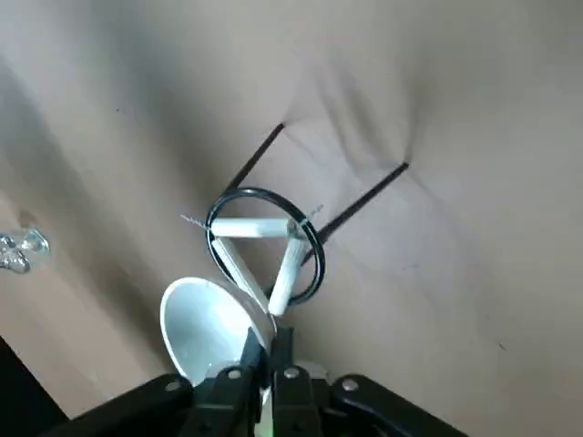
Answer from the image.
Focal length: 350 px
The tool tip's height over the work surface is 18.1cm.
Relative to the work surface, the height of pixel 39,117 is 0.0cm.
